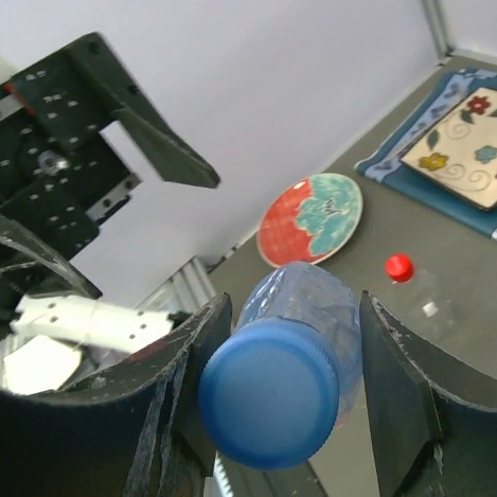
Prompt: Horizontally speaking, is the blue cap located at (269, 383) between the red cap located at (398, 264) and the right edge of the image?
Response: no

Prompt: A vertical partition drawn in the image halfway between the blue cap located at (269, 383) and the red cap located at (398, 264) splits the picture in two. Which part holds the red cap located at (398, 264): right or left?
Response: right

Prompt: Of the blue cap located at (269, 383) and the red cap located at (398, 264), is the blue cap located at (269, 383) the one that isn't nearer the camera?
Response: no

